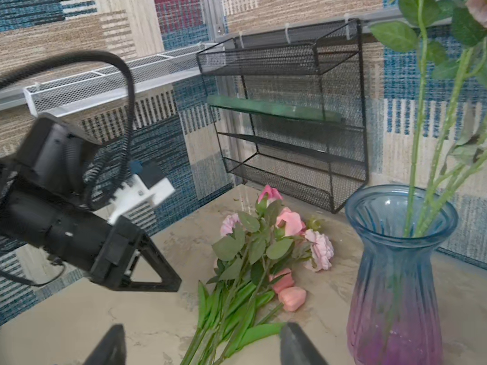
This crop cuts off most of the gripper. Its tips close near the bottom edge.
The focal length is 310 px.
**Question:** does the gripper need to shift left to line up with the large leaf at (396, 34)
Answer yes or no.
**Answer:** No.

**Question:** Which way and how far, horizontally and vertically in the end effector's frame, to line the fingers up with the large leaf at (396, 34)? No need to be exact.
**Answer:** Right: 8 in; up: 2 in.

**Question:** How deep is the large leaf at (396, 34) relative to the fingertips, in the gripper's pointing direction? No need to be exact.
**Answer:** About 12 in.

